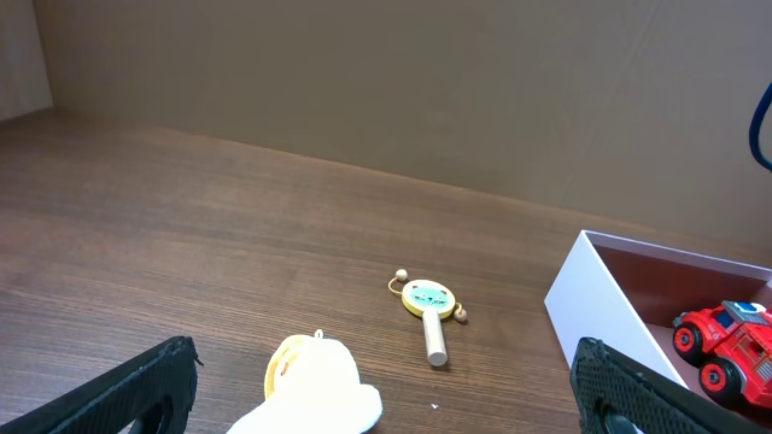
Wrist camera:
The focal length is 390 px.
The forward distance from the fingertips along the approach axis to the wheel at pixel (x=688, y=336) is 21.1 cm.
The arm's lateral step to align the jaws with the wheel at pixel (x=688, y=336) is 28.6 cm right.
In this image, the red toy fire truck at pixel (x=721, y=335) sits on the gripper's right.
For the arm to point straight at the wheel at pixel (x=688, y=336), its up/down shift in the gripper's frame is 19.2 cm down.
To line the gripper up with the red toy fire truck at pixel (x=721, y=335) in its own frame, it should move 29.2 cm right and 16.9 cm down.
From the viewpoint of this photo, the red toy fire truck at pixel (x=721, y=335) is 33.8 cm away.
